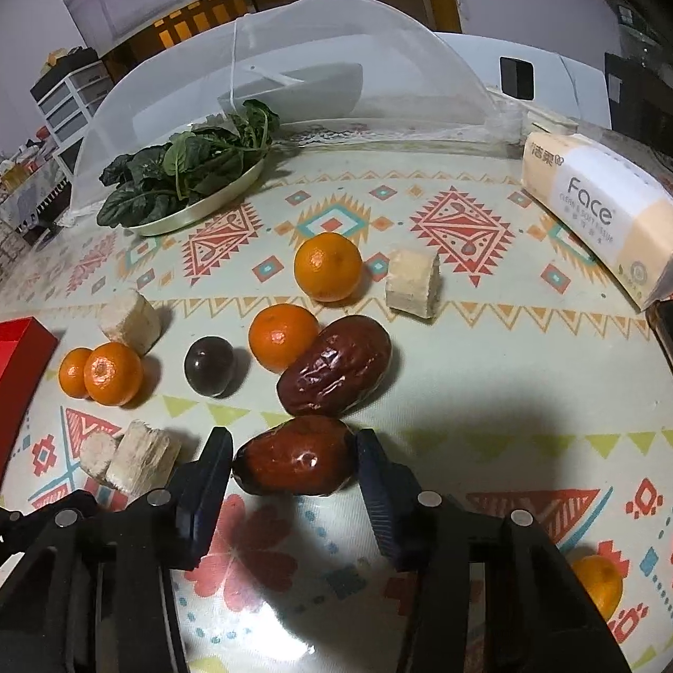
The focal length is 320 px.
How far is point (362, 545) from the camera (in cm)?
10.5
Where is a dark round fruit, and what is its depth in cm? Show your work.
Location: (209, 362)
Edge pixels: (210, 336), (210, 396)
Apparent size = 396 - 336 = 60 px
Physical size ≈ 2.8 cm
Distance = focal length · physical size / apparent size = 320 · 2.8 / 60 = 14.9 cm
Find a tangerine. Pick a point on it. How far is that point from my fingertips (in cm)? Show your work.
Where the fingertips would meet: at (293, 441), depth ≈ 12.9 cm
Tangerine: at (282, 332), depth ≈ 13.6 cm
Ahead = object depth - fingertip depth = 13.6 - 12.9 = 0.7 cm
Right of the fingertips ≈ -0.4 cm
Down from the fingertips ≈ -4.5 cm
Distance = √(ahead² + right² + down²) = √(0.7² + (-0.4)² + (-4.5)²) = 4.6 cm
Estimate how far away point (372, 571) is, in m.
0.098
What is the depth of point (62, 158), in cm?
109.3
